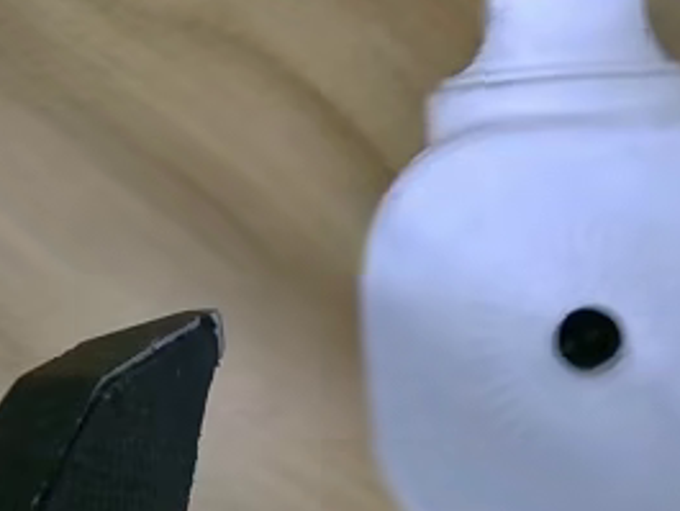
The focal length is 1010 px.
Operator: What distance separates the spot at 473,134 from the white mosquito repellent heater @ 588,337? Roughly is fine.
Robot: About 28 millimetres apart.
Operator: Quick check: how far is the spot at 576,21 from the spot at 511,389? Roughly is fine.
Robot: Best guess: 44 millimetres.
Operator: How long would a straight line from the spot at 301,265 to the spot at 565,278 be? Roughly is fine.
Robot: roughly 53 millimetres
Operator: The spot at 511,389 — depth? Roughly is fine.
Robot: I'd say 115 millimetres.
